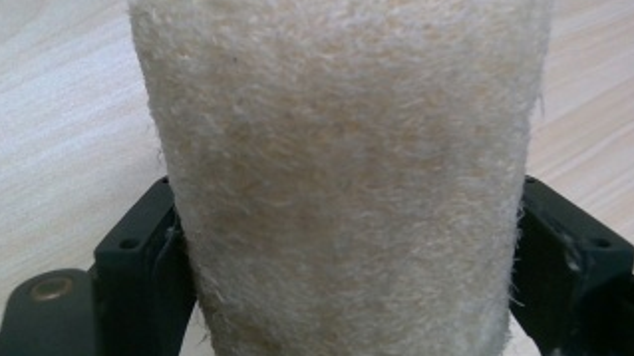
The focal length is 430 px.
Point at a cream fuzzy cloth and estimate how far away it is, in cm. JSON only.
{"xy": [340, 70], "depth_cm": 5.0}
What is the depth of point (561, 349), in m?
0.072
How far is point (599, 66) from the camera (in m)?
0.228
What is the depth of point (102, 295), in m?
0.067
